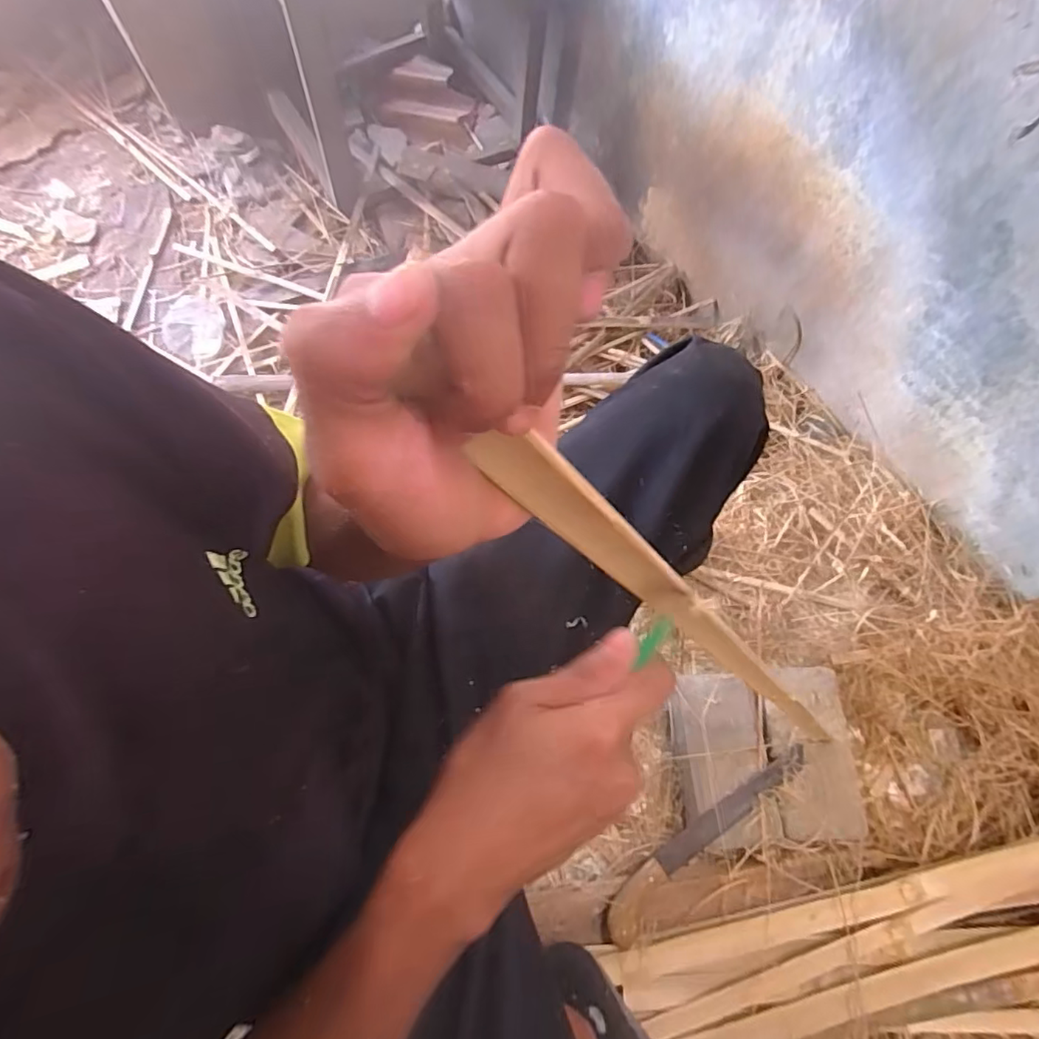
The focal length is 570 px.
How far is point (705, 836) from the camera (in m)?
0.679
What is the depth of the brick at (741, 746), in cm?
73.9
